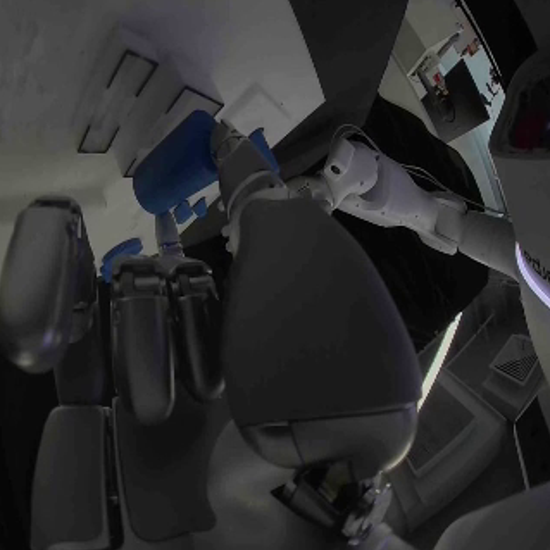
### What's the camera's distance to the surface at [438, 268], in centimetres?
124 centimetres

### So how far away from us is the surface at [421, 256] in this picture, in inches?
49 inches

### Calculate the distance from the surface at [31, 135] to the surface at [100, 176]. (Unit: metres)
0.06 metres

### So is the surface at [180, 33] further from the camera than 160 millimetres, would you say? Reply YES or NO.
NO

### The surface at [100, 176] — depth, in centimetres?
12 centimetres

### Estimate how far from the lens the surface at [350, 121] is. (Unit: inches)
18 inches

